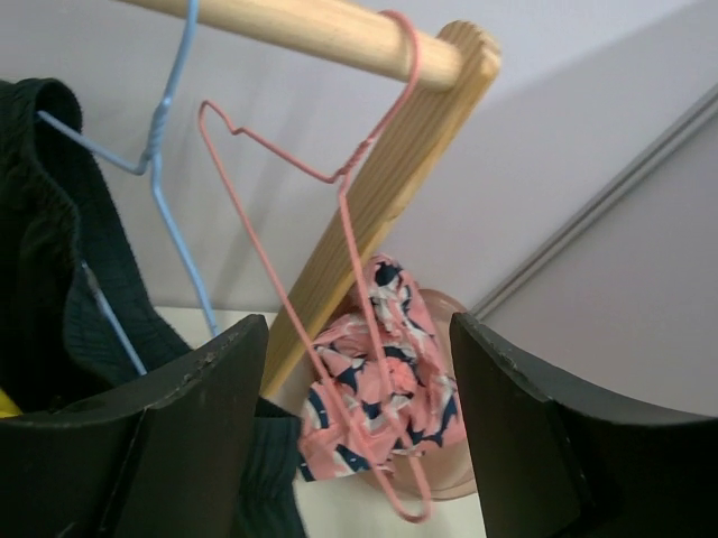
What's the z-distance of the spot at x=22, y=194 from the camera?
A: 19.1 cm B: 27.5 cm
B

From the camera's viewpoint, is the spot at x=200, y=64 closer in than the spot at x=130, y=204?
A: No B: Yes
B

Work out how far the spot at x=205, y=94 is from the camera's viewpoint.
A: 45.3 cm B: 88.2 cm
A

